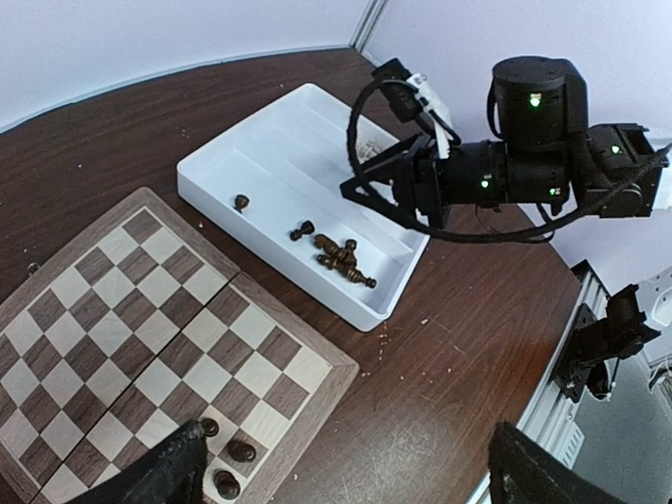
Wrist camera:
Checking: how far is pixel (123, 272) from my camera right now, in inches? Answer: Pixel (123, 272) sits about 10.9 in away.
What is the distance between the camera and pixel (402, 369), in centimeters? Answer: Maybe 36.1 cm.
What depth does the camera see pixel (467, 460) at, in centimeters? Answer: Pixel (467, 460) sits about 33.1 cm away.
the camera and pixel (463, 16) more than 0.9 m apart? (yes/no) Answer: No
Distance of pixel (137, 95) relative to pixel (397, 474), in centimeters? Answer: Roughly 58.2 cm.
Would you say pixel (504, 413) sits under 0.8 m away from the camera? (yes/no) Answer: Yes
